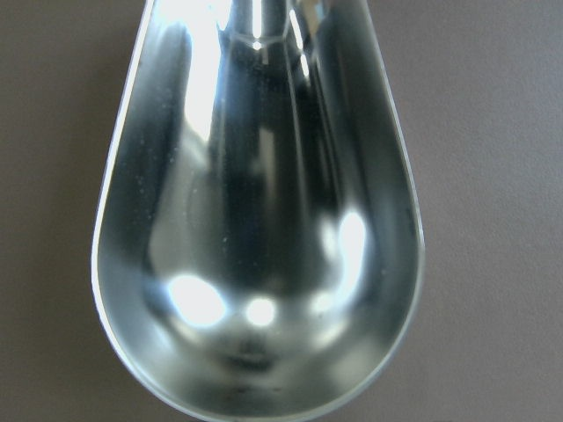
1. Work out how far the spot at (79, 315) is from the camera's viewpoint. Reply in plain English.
Around 16.4 centimeters.
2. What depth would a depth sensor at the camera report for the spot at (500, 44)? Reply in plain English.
The depth is 15.6 centimeters.
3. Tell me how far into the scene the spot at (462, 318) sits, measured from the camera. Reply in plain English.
Looks like 16.1 centimeters.
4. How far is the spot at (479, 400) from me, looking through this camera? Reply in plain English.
Roughly 16.3 centimeters.
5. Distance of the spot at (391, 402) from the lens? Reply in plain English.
Maybe 16.3 centimeters.
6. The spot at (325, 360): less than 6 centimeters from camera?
Nope
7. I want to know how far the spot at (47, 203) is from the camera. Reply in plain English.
I'd say 16.1 centimeters.
